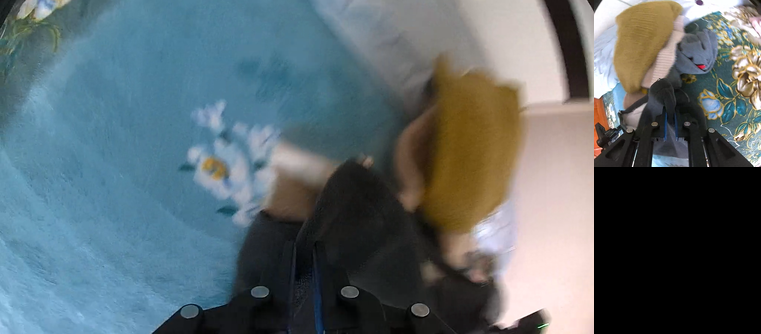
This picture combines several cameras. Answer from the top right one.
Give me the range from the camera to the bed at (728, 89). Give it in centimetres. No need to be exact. around 19 centimetres
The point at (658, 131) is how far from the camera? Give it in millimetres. around 63 millimetres
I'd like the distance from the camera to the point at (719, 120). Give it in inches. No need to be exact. around 8 inches
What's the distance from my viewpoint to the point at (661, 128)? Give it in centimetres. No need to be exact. around 7 centimetres
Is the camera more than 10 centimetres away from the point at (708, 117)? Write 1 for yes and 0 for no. 1
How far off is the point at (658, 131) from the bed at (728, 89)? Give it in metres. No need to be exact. around 0.21 metres
